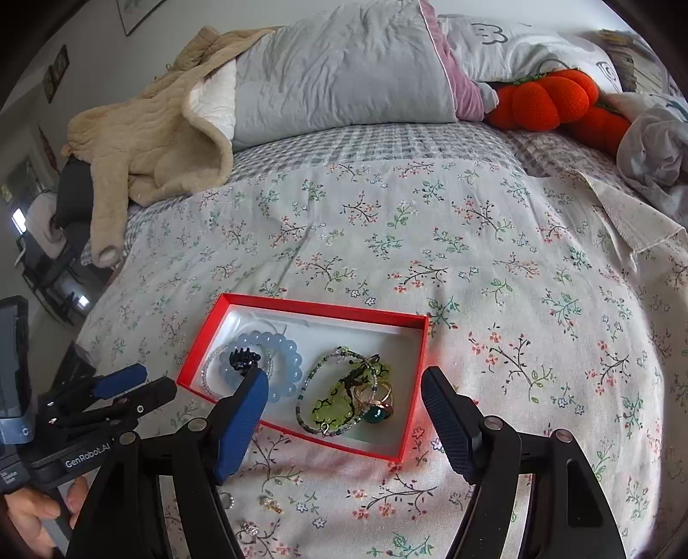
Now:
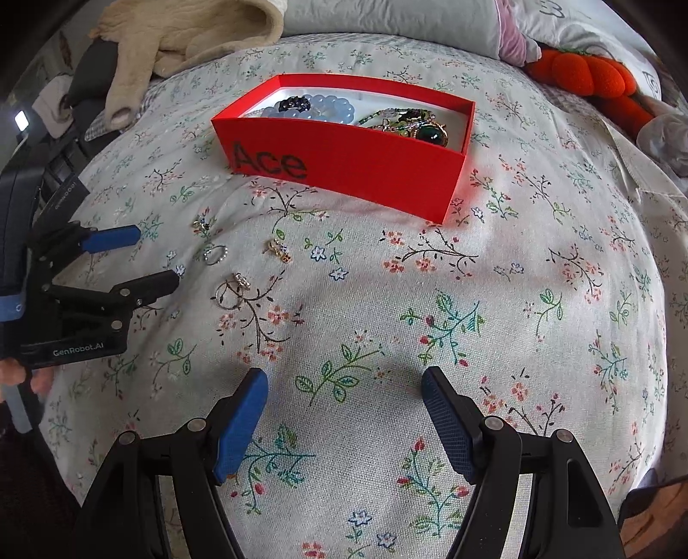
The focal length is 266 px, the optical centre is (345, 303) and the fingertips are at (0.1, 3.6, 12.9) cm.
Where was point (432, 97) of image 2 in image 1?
[379, 318]
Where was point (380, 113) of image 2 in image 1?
[328, 359]
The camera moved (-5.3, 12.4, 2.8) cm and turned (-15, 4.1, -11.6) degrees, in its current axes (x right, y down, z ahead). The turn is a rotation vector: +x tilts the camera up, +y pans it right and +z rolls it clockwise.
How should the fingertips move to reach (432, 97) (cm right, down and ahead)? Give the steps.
Same point in image 1: (379, 318)
Lens distortion: too large to triangulate
Depth: about 15.0 cm
Right of the camera: about 6.7 cm
Down from the camera: about -15.8 cm
From the fingertips = (right, down, depth) - fingertips = (6.7, -15.8, 15.0) - (0.1, 3.6, 12.9) = (6.6, -19.4, 2.1) cm
Would the fingertips close on that exact spot? no
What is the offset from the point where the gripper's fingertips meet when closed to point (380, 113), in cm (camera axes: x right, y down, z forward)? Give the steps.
Same point in image 1: (328, 359)
Lens distortion: too large to triangulate
Depth: about 15.6 cm
Right of the camera: about 2.6 cm
Down from the camera: about -13.8 cm
From the fingertips = (right, down, depth) - fingertips = (2.6, -13.8, 15.6) - (0.1, 3.6, 12.9) = (2.5, -17.4, 2.7) cm
Would the fingertips close on that exact spot? no
